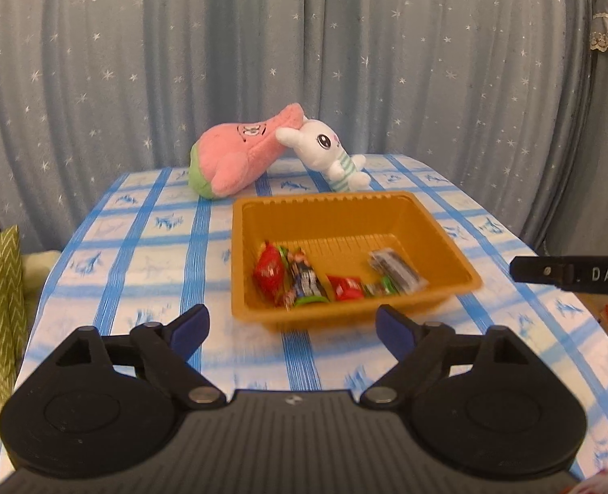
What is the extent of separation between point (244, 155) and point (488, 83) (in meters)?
0.921

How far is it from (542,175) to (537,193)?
15.6 cm

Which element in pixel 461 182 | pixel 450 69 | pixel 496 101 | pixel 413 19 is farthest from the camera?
pixel 461 182

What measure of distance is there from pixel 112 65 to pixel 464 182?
124.6 cm

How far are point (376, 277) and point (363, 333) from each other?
0.303 ft

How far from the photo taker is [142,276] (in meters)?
0.369

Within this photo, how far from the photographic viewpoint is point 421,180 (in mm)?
657

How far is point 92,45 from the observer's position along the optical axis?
1.534 feet

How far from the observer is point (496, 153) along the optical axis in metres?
0.959

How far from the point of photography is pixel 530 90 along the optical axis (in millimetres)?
777

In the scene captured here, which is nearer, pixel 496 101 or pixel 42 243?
pixel 42 243

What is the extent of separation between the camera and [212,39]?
58.4 cm

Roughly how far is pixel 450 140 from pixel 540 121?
0.479 metres

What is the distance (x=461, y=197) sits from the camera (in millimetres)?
599

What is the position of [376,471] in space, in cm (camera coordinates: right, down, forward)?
(1.3, 3.9, 4.0)

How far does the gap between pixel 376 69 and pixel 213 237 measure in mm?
629

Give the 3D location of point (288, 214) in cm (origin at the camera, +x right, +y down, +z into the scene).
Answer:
(-2.2, -4.6, 42.2)

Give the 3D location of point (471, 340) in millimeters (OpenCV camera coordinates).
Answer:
(56, 31, 86)

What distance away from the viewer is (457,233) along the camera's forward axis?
48.3cm

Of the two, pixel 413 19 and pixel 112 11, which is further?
pixel 413 19

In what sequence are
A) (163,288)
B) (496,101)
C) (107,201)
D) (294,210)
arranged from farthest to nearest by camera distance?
(496,101) > (107,201) > (294,210) > (163,288)

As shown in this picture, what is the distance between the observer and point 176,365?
0.231ft

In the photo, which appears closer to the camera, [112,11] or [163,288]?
[163,288]
